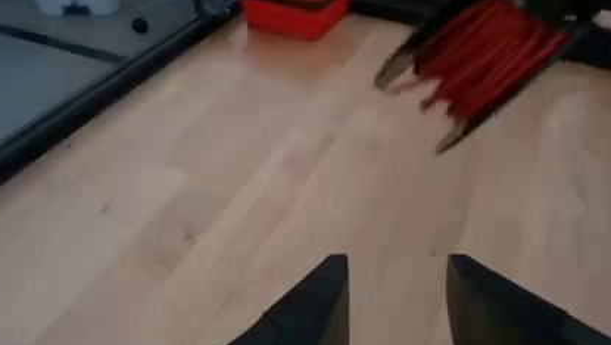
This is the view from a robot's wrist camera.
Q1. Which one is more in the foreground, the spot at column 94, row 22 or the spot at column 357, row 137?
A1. the spot at column 357, row 137

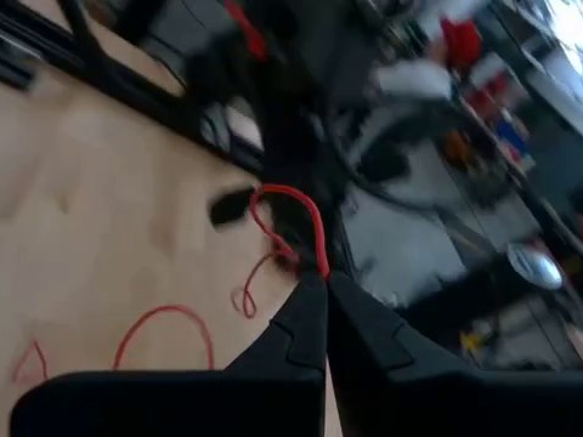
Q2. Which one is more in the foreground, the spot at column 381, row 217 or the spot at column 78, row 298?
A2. the spot at column 78, row 298

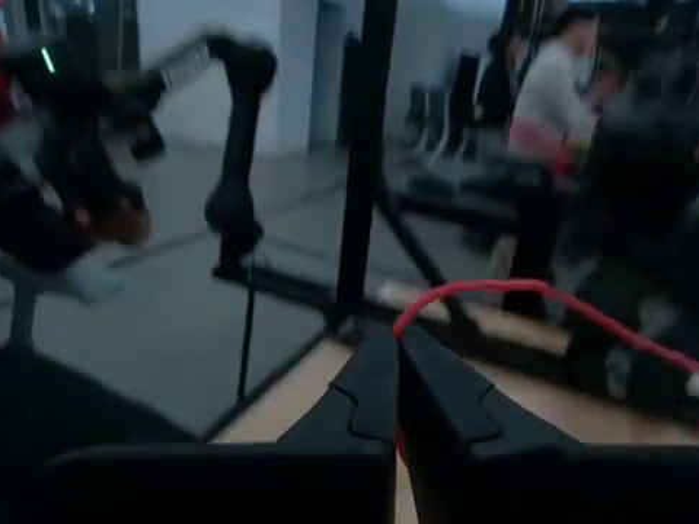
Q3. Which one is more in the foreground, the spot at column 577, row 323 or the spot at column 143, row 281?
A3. the spot at column 577, row 323

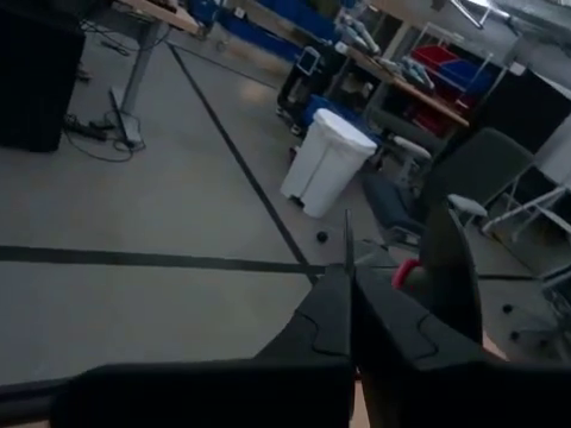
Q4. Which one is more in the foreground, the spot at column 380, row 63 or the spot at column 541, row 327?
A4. the spot at column 541, row 327

